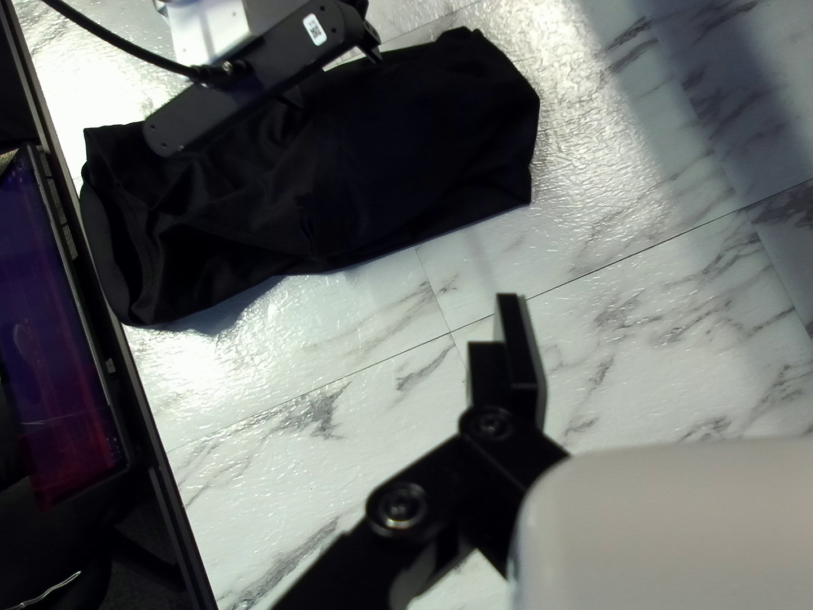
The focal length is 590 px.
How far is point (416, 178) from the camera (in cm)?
57.2
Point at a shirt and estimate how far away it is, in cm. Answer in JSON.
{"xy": [411, 148], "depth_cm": 56.1}
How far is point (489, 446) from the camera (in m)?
0.101
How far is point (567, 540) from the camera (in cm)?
6.9
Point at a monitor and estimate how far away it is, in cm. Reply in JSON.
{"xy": [38, 340], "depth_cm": 61.6}
